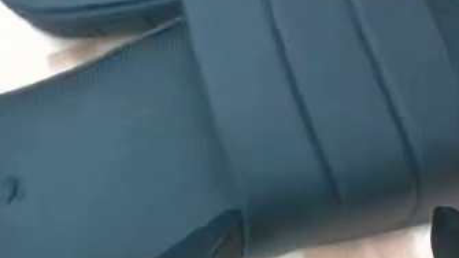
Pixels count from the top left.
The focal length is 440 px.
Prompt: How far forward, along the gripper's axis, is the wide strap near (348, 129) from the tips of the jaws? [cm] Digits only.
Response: 0.8

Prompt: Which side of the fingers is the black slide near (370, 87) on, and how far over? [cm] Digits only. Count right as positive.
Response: +0.9

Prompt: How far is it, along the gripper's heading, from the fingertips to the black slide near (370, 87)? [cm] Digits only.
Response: 1.5

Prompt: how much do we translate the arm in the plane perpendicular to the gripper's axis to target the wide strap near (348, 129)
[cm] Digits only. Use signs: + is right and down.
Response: [+0.3, -2.1]

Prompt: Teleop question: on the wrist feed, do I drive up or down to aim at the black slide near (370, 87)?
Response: up

